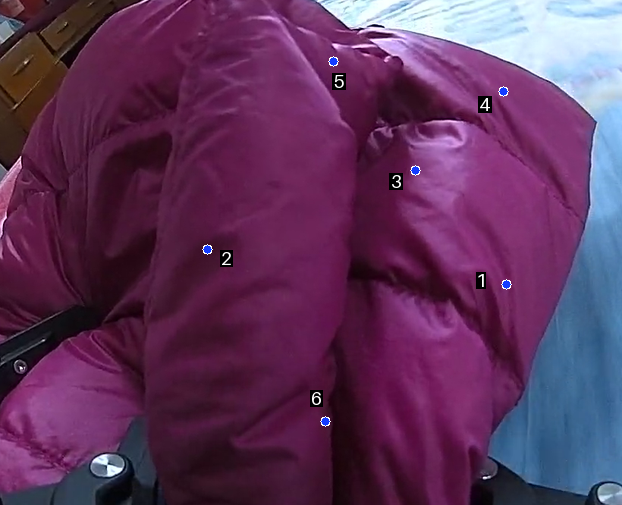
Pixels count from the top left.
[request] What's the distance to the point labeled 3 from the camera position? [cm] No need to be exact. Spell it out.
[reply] nine centimetres
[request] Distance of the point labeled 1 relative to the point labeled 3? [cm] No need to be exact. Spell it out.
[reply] three centimetres
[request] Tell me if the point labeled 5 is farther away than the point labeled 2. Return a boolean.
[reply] true
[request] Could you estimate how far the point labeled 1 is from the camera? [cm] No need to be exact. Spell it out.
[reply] eight centimetres
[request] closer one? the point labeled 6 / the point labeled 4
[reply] the point labeled 6
